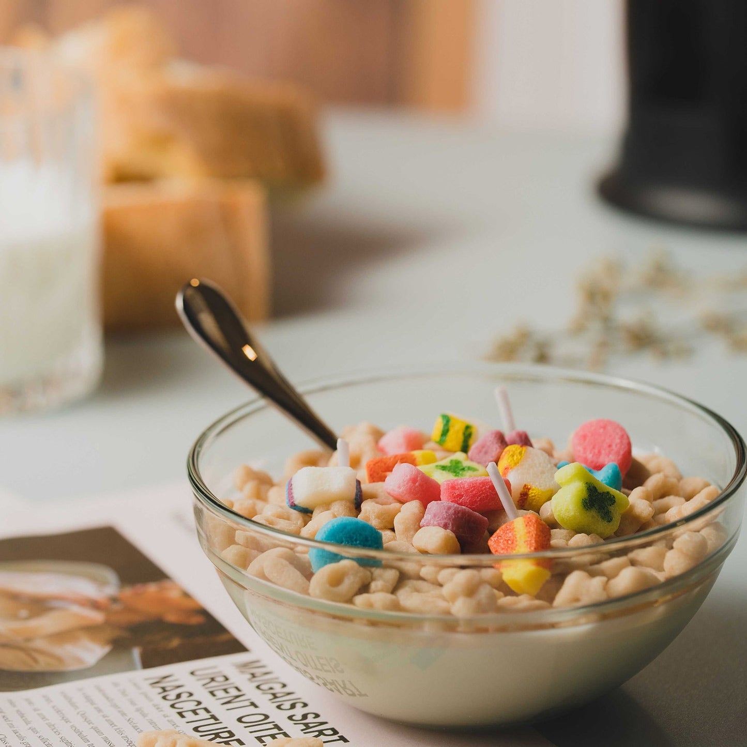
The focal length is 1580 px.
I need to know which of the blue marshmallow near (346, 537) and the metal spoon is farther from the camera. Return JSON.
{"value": "metal spoon"}

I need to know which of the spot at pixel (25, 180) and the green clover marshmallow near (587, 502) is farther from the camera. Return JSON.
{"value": "spot at pixel (25, 180)"}

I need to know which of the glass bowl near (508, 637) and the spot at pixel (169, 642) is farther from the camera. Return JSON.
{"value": "spot at pixel (169, 642)"}

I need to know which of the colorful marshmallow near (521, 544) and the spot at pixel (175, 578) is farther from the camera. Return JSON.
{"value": "spot at pixel (175, 578)"}

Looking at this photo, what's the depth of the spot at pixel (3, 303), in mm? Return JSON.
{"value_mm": 586}

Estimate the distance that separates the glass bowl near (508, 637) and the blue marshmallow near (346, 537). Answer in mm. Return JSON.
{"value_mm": 44}

